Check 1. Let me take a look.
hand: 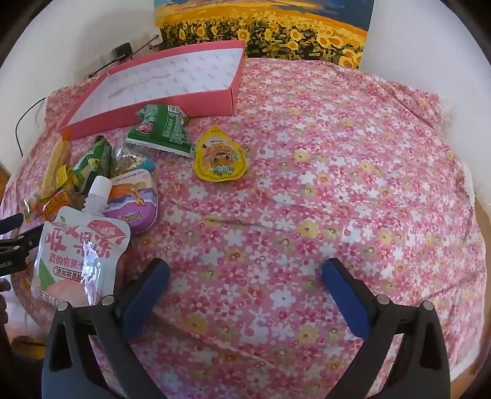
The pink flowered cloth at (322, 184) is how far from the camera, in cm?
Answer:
13.1cm
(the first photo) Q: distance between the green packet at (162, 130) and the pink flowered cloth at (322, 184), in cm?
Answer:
12.8cm
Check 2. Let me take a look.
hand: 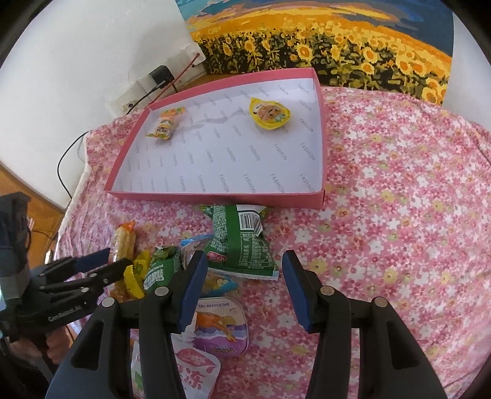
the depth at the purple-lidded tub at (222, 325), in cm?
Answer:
11.4cm
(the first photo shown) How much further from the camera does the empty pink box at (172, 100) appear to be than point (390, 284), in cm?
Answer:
5.9cm
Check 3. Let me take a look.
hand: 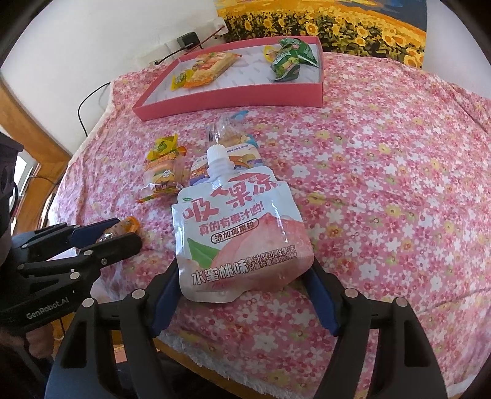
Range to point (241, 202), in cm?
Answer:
10.4cm
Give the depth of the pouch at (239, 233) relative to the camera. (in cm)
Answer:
9.5cm
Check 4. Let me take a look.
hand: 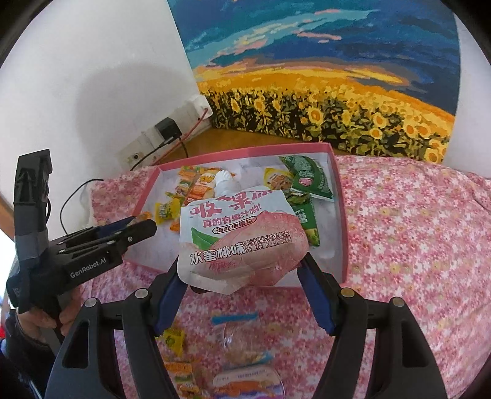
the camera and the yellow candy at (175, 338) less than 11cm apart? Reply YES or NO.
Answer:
NO
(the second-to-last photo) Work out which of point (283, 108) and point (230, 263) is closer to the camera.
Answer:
point (230, 263)
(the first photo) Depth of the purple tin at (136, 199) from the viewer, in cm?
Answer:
11.1cm
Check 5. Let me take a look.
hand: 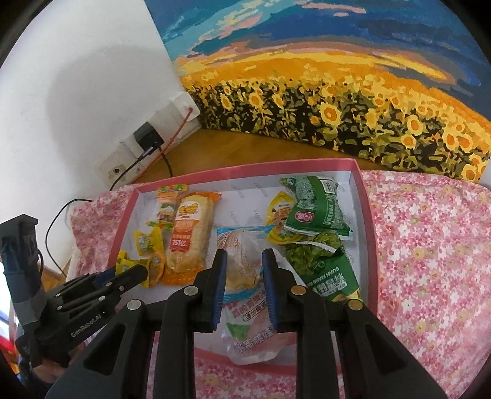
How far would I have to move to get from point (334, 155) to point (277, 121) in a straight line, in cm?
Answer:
9.5cm
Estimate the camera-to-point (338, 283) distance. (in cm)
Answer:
9.9cm
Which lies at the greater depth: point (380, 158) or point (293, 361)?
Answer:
point (380, 158)
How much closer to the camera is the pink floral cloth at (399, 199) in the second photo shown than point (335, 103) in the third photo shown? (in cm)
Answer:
4.4cm
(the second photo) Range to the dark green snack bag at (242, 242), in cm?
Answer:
12.2cm
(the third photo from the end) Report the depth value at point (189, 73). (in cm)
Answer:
25.2cm
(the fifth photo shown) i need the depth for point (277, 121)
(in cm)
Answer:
25.4cm
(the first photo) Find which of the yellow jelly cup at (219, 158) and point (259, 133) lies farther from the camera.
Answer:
point (259, 133)
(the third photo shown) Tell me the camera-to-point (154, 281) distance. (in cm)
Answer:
8.1cm
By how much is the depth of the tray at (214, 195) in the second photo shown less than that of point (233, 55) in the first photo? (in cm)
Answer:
8.2cm
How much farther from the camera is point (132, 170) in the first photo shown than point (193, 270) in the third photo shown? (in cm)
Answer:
4.0cm
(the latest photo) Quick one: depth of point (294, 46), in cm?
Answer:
14.6cm
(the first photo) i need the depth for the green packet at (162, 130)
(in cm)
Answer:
12.8cm
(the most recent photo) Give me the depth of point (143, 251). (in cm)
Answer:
19.9cm
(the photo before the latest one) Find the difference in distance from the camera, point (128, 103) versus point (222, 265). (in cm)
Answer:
22.2cm
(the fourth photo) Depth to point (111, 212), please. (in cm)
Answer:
31.5cm
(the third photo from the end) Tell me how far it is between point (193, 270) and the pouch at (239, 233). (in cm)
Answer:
3.1cm
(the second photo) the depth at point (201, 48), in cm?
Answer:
31.7cm
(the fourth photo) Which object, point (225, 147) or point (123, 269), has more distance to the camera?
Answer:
point (225, 147)
